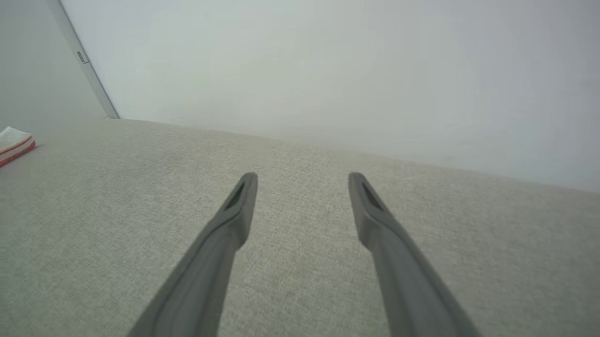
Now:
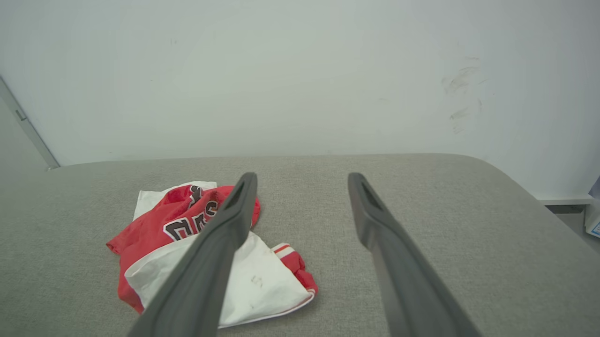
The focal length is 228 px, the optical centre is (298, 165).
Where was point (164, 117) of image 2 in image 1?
[220, 73]
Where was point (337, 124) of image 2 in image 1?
[479, 114]
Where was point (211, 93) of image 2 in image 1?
[283, 42]
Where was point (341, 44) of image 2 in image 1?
out of view
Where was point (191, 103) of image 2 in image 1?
[255, 56]
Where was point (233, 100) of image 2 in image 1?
[312, 56]
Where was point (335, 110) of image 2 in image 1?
[484, 90]
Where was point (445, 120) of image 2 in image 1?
out of view
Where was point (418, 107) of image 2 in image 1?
out of view
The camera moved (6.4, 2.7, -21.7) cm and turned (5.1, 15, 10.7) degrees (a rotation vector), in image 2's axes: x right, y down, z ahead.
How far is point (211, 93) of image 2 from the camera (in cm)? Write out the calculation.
Match in image 1: (283, 42)
Lens distortion: small
Without the rotation = (283, 42) rotated by (-5.1, -15, -10.7) degrees = (201, 71)
Shift in y = 71 − 93 = -22 px
Pixels from centre = 71 − 165 = -94 px
Depth = (focal length × move down − pixels from centre × move ahead) / shift = (228 × 2.7 − (-94) × (-21.7)) / (-22) = (615.6 − 2039.8) / (-22) = -1424.2 / (-22) = 64.7 cm
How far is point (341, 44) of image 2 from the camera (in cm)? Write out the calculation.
Match in image 1: out of view, so can't triangulate
Depth ≈ 55.7 cm
